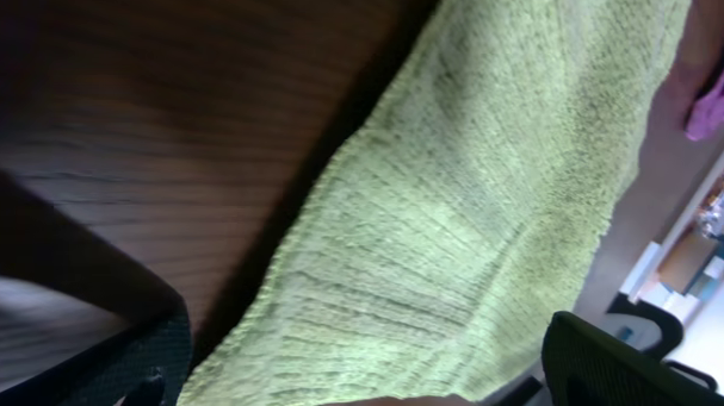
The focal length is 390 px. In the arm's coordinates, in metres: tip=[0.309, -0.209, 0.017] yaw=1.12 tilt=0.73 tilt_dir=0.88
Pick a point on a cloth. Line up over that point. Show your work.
Cloth: pixel (439, 244)
Where the gripper would land: (298, 268)
Error right in the picture ≈ 0.064 m
Error up in the picture ≈ -0.026 m (as if seen from straight overhead; perspective puts the point's pixel above the landing spot)
Picture right, in the arm's axes = (cos(yaw), sin(yaw)) = (cos(1.12), sin(1.12)) = (0.436, 0.900)
Picture up, in the arm's axes = (-sin(yaw), cos(yaw)) = (-0.900, 0.436)
Move = error right · picture right + error up · picture up = 0.064 · (0.436, 0.900) + (-0.026) · (-0.900, 0.436) = (0.051, 0.046) m
Goal = tip + move = (0.309, -0.209) + (0.051, 0.046) = (0.360, -0.163) m
Distance to move = √(0.051² + 0.046²) = 0.069 m
Lined up before the move (within 0.02 m)? 0.069 ≥ 0.02, so no
